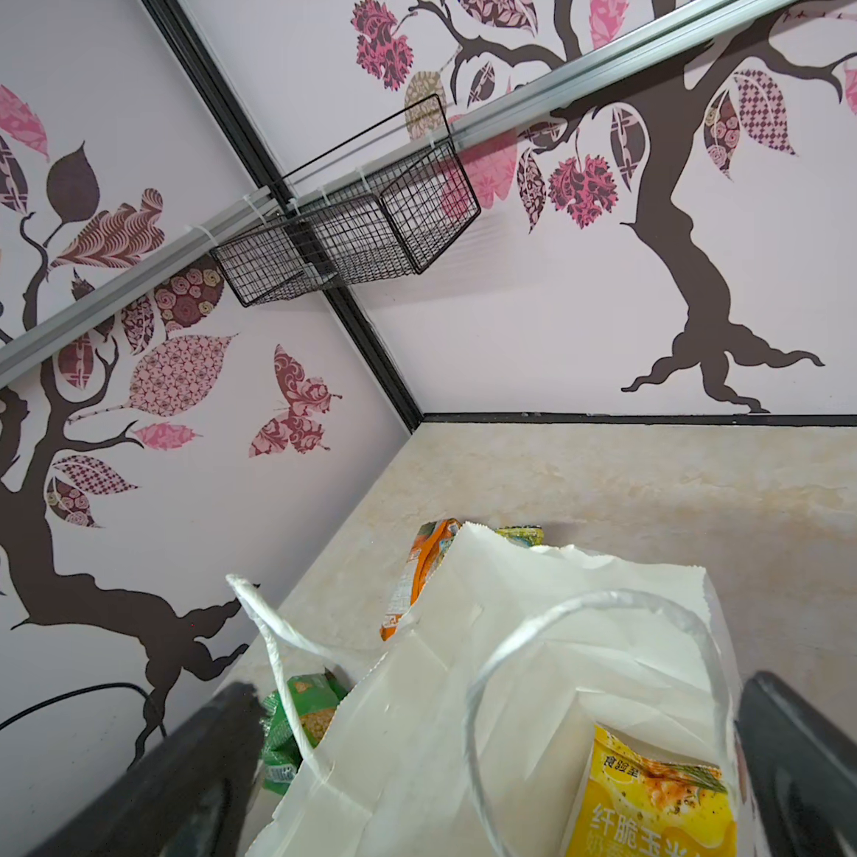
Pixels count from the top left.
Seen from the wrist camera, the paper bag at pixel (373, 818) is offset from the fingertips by 2 inches to the left.
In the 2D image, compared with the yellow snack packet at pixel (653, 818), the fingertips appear higher.
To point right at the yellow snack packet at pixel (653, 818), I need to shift 4 inches to the right and 12 inches down.
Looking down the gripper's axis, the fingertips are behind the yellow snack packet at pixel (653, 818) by 5 inches.
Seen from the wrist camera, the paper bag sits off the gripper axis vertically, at 7 inches down.
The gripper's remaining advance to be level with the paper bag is 3 inches.
